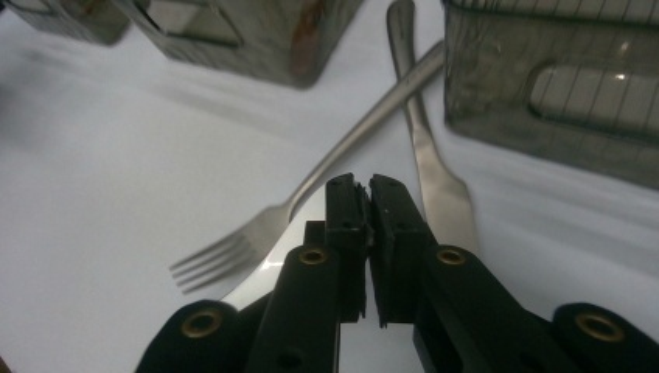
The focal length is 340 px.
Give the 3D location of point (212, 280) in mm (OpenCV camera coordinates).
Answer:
(-63, 51, 182)

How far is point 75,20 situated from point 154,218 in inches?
8.27

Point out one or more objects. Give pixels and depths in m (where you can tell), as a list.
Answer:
- steel knife (440, 187): 0.160 m
- white spoon (260, 280)
- steel fork (269, 223): 0.184 m

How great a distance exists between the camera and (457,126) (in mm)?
165

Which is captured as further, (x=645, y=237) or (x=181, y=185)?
(x=181, y=185)

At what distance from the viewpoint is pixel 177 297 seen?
0.184 meters

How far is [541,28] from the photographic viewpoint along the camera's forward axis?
0.098 m

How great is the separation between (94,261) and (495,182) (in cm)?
23.9

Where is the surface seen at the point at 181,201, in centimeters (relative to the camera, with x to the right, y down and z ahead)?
(-9.3, 1.0, 21.1)

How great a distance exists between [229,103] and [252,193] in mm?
76

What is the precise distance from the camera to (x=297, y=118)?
0.211m

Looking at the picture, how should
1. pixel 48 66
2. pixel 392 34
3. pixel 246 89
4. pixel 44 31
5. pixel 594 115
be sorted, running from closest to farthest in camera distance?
pixel 594 115 < pixel 392 34 < pixel 246 89 < pixel 48 66 < pixel 44 31

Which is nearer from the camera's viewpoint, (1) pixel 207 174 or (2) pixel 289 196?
(2) pixel 289 196

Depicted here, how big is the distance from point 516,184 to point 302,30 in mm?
137

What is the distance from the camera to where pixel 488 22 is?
105 millimetres

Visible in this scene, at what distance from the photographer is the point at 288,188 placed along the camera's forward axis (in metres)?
0.192

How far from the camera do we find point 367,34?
0.223m

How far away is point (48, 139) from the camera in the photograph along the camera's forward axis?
11.07 inches
